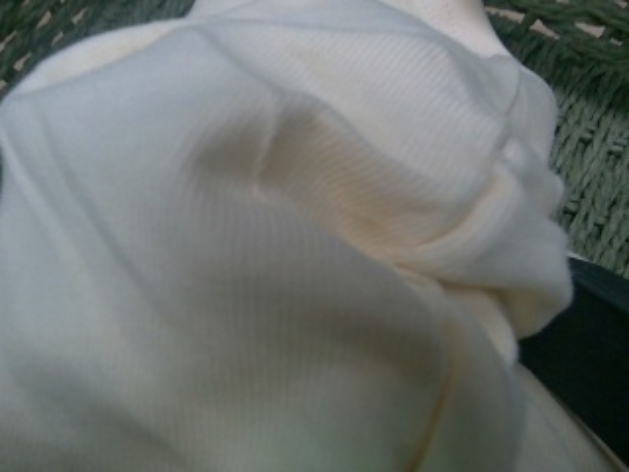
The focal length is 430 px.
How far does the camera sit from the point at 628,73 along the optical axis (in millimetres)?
150

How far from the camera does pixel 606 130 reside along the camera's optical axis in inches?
5.73

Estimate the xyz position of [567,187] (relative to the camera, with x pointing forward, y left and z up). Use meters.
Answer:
(0.140, -0.078, 0.015)

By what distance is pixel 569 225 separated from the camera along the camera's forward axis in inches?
5.35

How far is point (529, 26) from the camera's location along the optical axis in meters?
0.155

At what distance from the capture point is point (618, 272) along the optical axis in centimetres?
13.2

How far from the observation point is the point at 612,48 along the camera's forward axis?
0.482 feet

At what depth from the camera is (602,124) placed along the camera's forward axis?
14.6 cm

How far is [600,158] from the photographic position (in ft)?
0.468

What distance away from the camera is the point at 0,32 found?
125 millimetres
